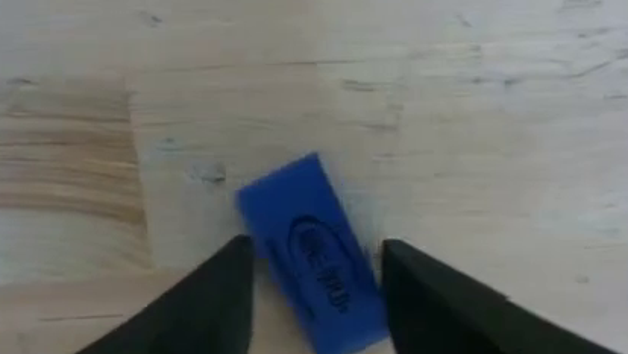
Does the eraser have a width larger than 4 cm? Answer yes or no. No.
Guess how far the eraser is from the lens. 9.9 cm.
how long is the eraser 4.1 cm.
